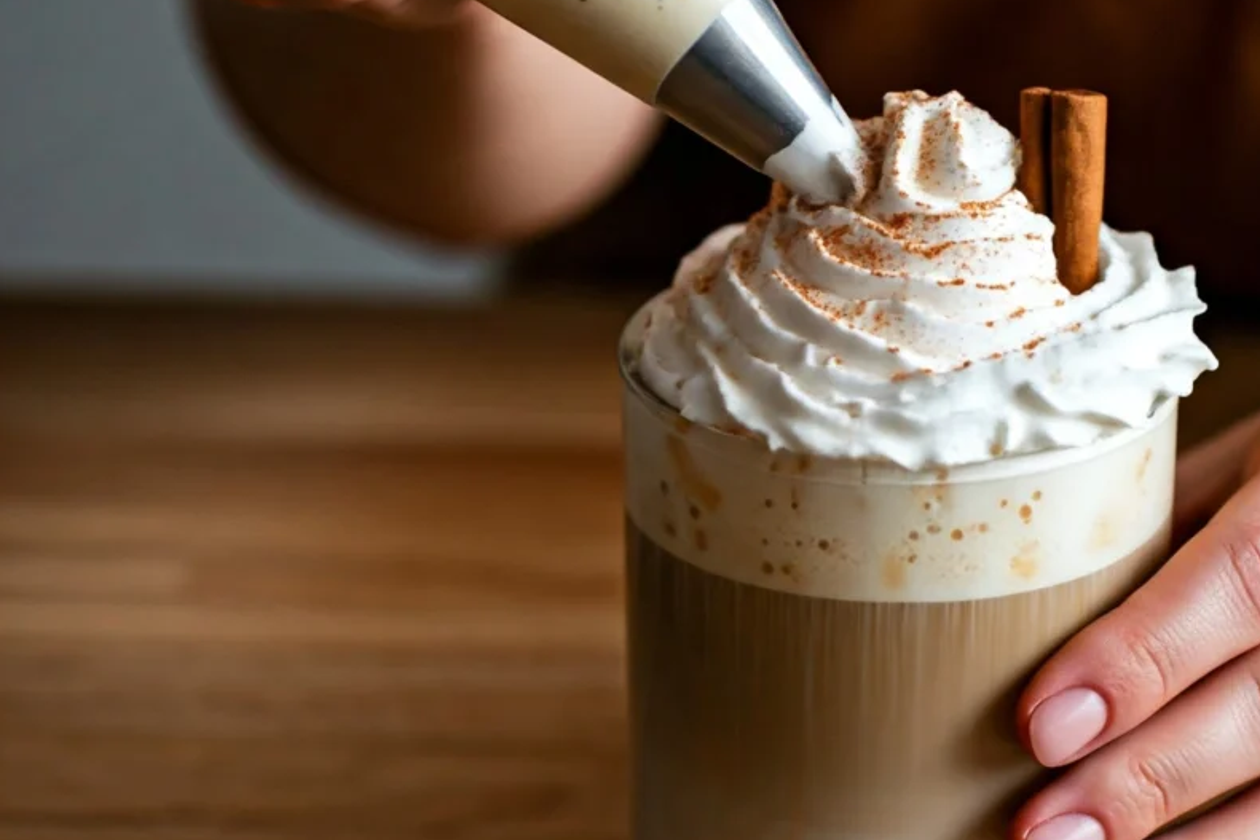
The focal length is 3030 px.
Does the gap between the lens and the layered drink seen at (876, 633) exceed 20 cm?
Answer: Yes
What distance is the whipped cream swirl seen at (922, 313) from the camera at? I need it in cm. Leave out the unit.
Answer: 47.1
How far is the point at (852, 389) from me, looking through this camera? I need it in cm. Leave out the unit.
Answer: 46.2
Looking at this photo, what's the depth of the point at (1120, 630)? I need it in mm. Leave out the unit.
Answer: 485
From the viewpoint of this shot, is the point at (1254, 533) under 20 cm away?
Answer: No
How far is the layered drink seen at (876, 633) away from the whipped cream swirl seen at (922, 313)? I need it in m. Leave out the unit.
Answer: 0.050
